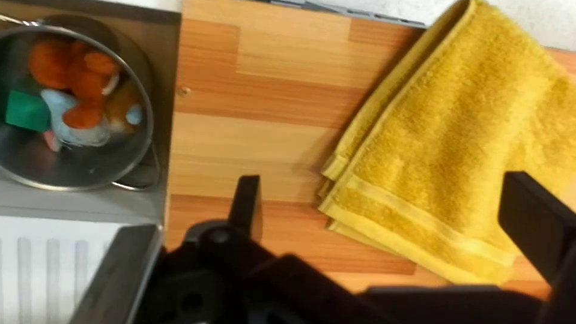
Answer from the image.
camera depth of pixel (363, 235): 33.1 cm.
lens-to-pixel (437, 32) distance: 27.7 cm.
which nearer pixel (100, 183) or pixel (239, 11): Pixel (239, 11).
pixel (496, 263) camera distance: 33.0 cm.
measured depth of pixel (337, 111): 29.8 cm.
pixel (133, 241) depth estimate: 11.2 cm.
